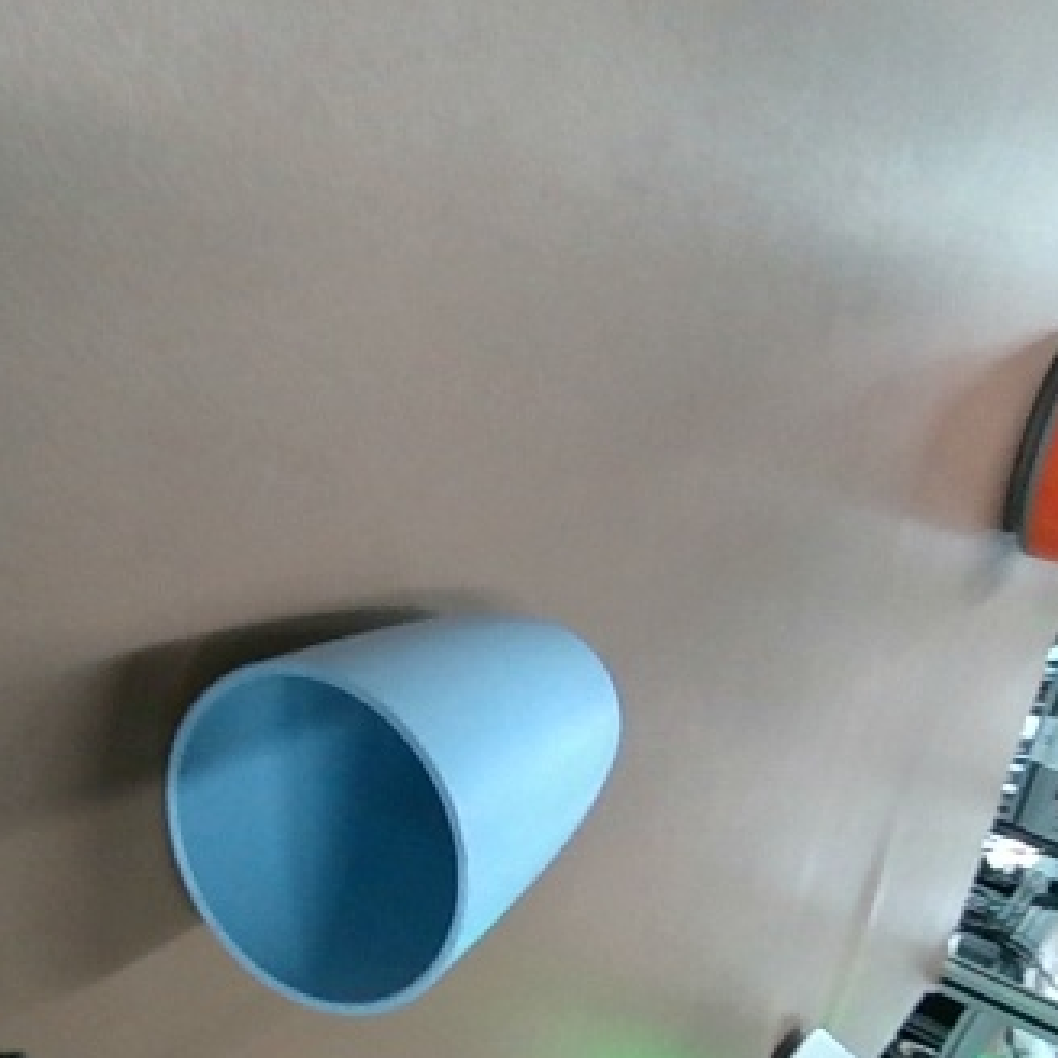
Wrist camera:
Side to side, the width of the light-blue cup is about 7.5 cm.
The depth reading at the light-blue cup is 32.3 cm.
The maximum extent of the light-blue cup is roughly 11.4 cm.
